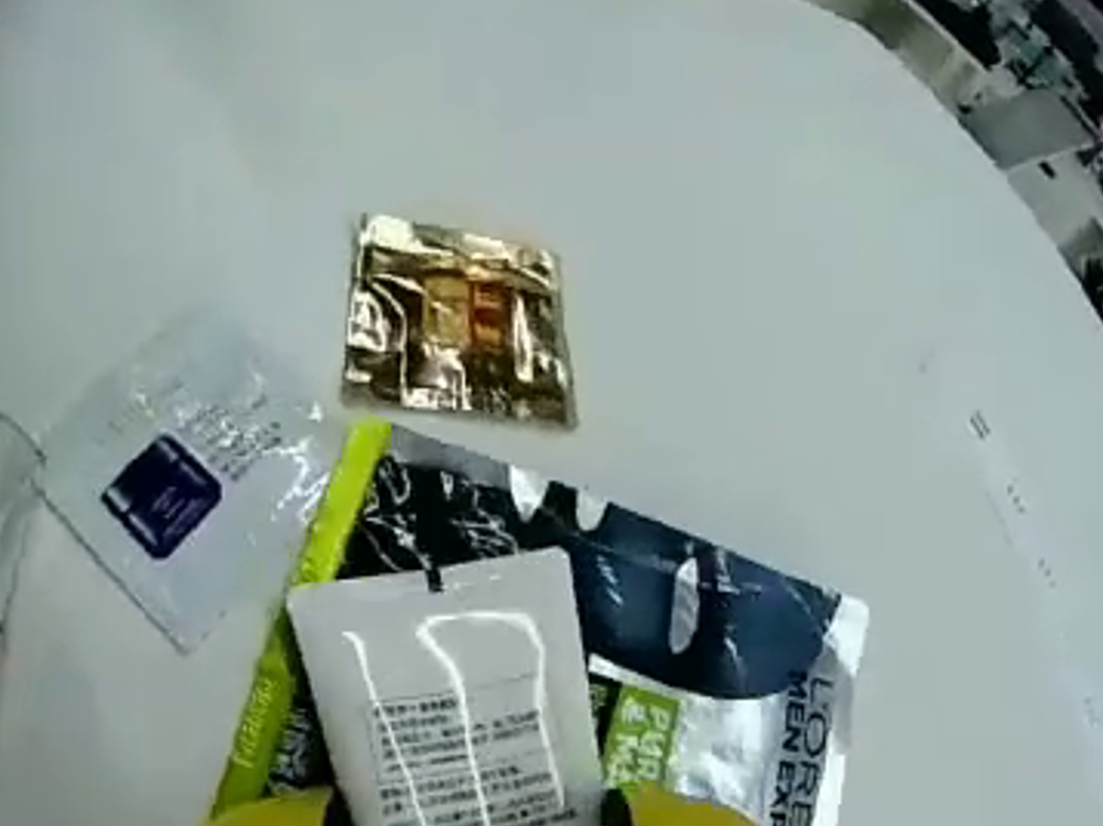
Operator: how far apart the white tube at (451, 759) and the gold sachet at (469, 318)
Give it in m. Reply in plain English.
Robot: In the real scene, the white tube at (451, 759) and the gold sachet at (469, 318) are separated by 0.120 m, point to point.
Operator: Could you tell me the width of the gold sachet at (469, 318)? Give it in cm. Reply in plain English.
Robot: The gold sachet at (469, 318) measures 6.3 cm across.
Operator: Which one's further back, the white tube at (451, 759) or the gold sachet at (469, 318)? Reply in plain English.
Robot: For the white tube at (451, 759) versus the gold sachet at (469, 318), the deeper object is the gold sachet.
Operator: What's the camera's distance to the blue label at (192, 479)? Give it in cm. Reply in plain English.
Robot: The distance between the lens and the blue label at (192, 479) is 14.0 cm.
